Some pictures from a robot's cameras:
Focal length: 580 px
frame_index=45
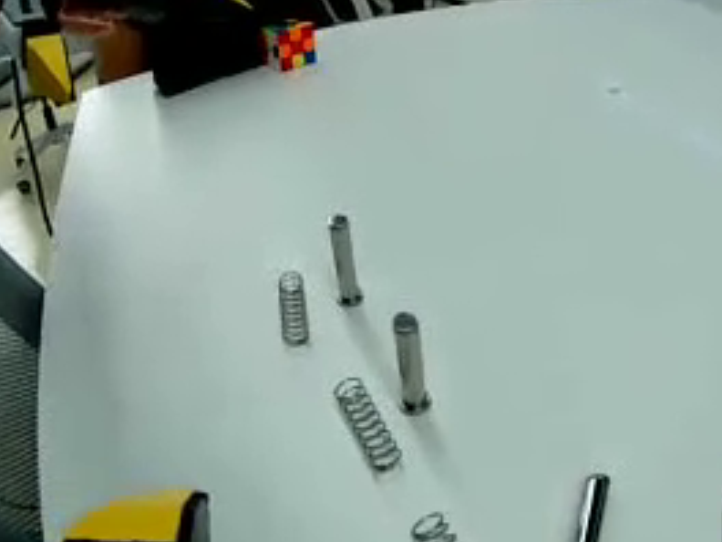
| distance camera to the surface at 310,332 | 33.8 cm. |
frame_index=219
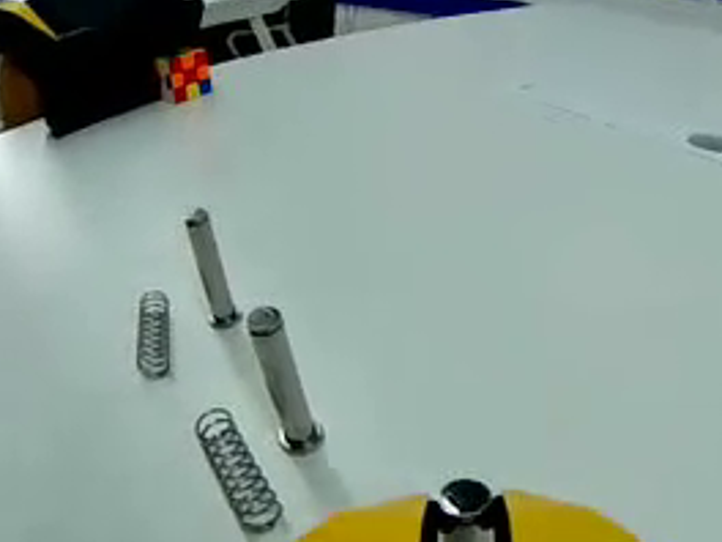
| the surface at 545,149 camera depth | 41.6 cm. |
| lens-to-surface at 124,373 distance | 25.4 cm. |
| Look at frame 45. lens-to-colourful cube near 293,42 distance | 71.7 cm. |
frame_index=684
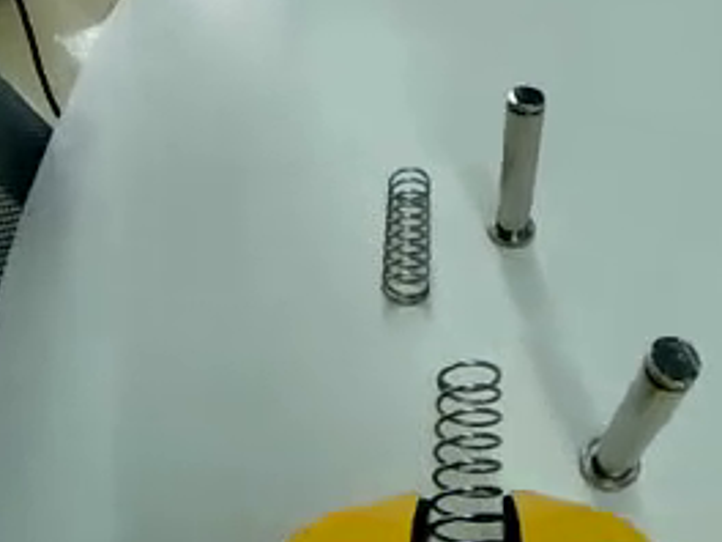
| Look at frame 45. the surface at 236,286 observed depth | 38.0 cm. |
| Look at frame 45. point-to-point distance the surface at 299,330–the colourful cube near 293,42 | 50.9 cm. |
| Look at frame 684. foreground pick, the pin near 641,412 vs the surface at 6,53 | The pin near 641,412. |
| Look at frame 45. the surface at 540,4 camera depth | 94.6 cm. |
